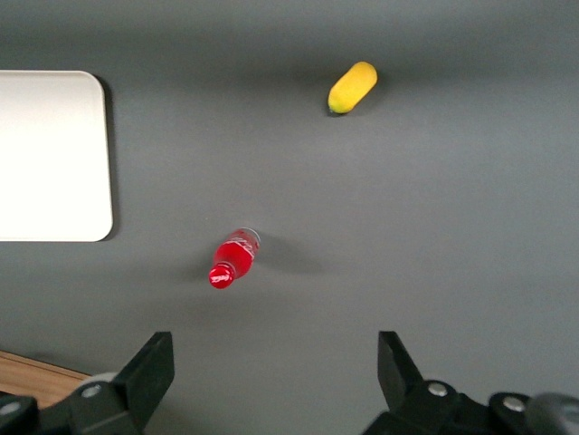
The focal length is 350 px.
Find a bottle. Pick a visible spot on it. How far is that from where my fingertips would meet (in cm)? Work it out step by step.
Where the fingertips would meet: at (271, 337), depth: about 15.5 cm
Bottle: at (233, 257), depth: about 44.5 cm
Ahead = object depth - fingertip depth = 44.5 - 15.5 = 29.0 cm
Right of the fingertips: about -6.7 cm
Down from the fingertips: about -0.2 cm
Total distance = sqrt(ahead^2 + right^2 + down^2) = sqrt(29.0^2 + (-6.7)^2 + (-0.2)^2) = 29.8 cm
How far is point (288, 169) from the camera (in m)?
0.564
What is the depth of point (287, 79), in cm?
54.5
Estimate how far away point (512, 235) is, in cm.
58.4
